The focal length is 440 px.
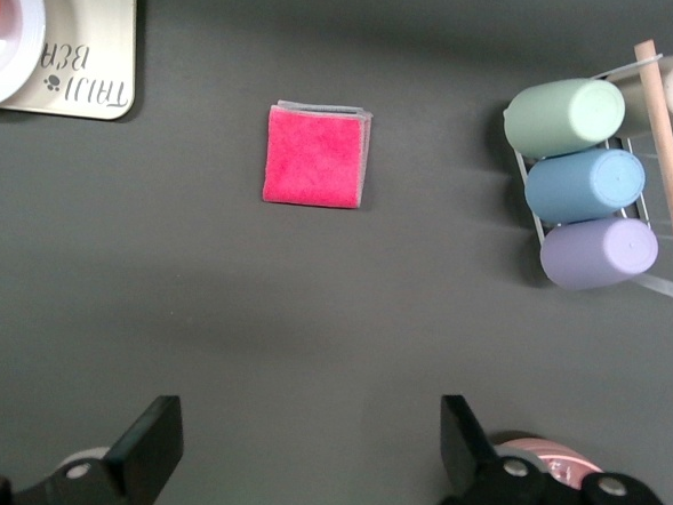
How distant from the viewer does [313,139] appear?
20.84 inches

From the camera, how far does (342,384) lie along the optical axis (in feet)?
1.994

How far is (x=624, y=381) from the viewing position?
59.4 cm

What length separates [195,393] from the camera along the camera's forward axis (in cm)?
61.7

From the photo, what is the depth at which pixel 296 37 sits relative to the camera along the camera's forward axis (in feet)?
1.738

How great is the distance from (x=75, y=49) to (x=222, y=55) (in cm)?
18.2

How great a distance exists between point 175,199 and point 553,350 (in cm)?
53.7

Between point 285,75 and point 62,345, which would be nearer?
point 285,75

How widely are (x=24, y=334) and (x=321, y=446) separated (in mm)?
447

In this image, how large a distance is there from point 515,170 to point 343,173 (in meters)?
0.215

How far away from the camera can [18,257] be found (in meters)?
0.591

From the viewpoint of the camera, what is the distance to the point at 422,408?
61.0cm

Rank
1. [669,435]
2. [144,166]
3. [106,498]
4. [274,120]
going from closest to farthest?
[106,498] < [274,120] < [144,166] < [669,435]

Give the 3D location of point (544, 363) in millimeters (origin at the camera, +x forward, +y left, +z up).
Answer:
(593, -280, -150)

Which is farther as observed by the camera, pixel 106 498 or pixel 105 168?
pixel 105 168

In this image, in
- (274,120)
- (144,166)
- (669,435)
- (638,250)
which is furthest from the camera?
(669,435)

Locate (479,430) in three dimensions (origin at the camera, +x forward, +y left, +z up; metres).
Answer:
(0.123, -0.040, -0.050)

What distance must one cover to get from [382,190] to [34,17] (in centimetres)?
47.3

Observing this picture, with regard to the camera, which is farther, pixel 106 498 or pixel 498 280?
pixel 498 280

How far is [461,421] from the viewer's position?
12.8 cm

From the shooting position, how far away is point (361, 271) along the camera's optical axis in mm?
578

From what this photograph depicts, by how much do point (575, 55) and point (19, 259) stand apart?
75.7 cm

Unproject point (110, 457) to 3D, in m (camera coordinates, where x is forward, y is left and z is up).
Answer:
(0.116, 0.060, -0.055)
